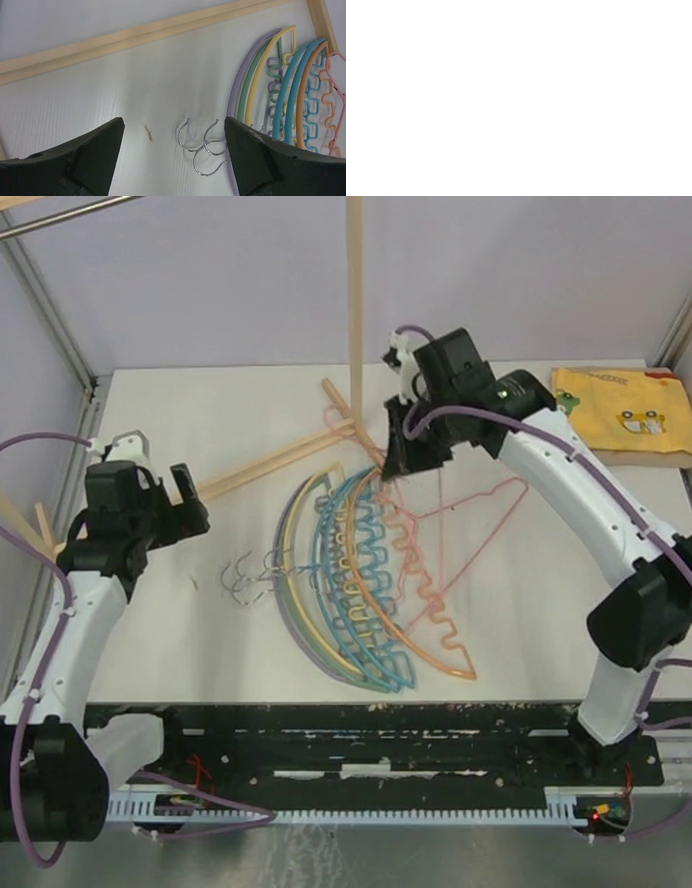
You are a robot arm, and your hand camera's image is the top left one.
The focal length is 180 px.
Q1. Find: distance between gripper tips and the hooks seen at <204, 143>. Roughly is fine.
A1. 0.17m

